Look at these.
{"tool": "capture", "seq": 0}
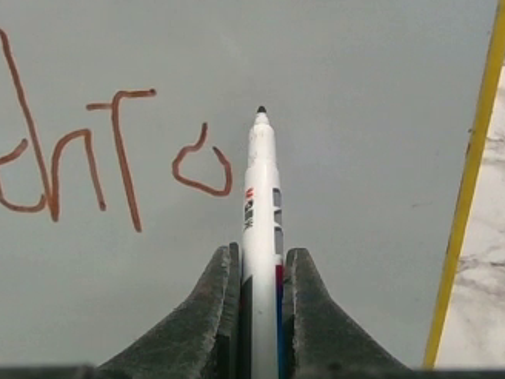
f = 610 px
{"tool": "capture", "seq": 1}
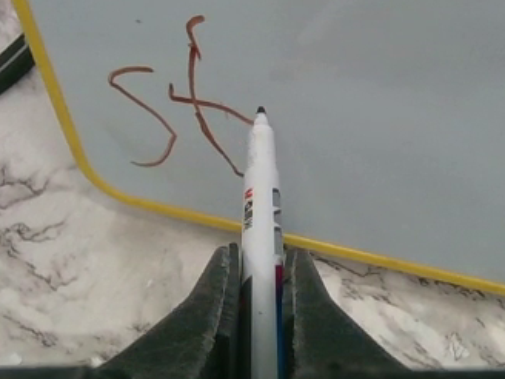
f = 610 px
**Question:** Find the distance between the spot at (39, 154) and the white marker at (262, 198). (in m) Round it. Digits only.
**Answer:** 0.21

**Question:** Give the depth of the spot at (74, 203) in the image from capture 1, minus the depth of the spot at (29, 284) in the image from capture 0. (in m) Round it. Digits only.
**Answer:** 0.08

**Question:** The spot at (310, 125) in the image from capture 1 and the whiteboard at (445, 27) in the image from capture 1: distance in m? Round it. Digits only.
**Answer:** 0.06

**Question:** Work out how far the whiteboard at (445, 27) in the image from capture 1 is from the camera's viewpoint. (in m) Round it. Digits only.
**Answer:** 0.17

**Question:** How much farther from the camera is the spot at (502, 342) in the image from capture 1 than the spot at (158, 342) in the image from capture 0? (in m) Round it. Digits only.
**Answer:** 0.16

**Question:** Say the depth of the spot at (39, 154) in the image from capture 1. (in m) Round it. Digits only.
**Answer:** 0.33

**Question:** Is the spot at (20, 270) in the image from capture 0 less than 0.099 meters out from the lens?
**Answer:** no

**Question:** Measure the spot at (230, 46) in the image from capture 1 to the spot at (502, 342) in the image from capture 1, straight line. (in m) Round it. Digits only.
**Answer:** 0.17

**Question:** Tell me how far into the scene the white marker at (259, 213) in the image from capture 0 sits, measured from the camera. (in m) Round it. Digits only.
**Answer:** 0.15

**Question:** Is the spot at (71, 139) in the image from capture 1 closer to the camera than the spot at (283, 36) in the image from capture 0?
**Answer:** no

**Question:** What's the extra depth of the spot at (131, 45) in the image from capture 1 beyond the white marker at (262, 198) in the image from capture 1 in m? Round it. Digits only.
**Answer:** 0.06

